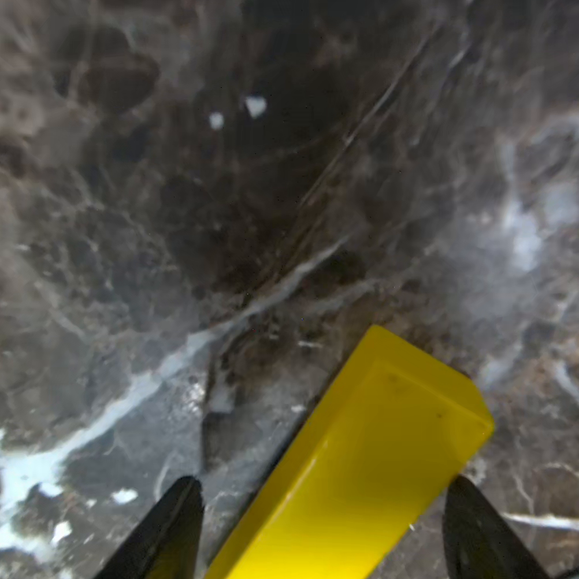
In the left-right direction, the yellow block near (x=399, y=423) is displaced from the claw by 0.6 in right.
